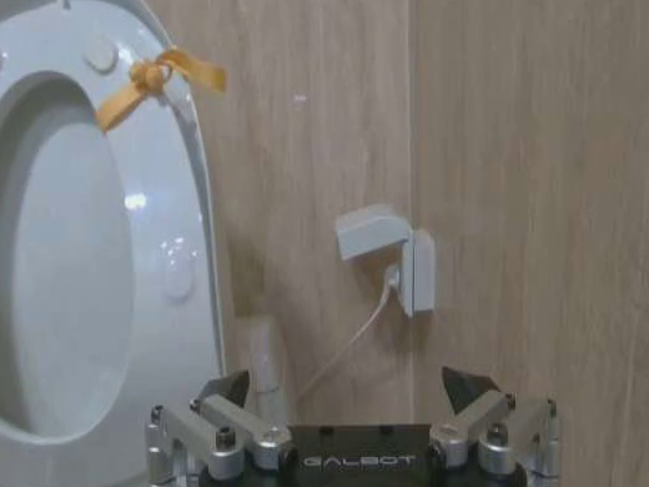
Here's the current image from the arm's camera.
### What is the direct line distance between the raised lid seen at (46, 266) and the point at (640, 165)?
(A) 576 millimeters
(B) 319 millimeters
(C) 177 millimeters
A

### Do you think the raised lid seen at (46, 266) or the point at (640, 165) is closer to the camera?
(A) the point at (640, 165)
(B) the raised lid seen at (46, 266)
A

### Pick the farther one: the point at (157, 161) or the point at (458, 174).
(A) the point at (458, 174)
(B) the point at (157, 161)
A

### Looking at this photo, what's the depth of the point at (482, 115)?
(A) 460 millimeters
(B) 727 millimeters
A

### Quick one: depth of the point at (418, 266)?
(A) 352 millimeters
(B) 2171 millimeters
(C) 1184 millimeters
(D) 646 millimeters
D

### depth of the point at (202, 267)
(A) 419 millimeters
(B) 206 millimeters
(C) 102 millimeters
A

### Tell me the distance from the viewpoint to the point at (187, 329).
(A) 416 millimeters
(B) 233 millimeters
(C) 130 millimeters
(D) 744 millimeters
A

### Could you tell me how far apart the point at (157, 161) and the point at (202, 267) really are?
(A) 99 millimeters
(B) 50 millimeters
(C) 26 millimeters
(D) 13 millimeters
A

